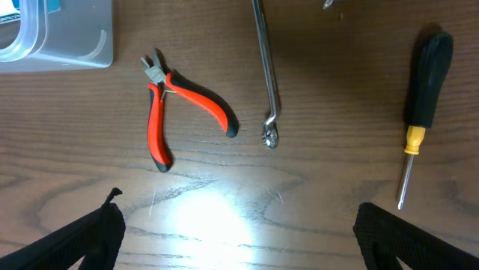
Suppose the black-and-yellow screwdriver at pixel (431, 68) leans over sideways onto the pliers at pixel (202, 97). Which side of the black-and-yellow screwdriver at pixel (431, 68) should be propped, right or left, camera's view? Left.
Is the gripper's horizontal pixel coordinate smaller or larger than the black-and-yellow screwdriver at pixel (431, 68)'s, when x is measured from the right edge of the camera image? Larger.
